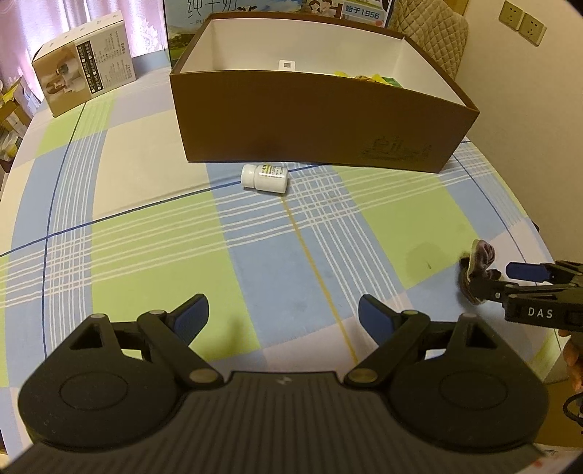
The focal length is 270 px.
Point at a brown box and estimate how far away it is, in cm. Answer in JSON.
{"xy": [239, 109], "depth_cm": 24.2}
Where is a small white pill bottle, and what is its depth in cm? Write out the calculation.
Location: (270, 178)
Edge pixels: (241, 174), (287, 180)
Apparent size = √((287 - 241)² + (180 - 174)²) = 46 px
Real size ≈ 4.8 cm
Distance = focal length · real size / apparent size = 270 · 4.8 / 46 = 28.2 cm
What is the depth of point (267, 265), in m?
0.247
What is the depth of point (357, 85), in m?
0.220
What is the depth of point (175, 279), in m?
0.232
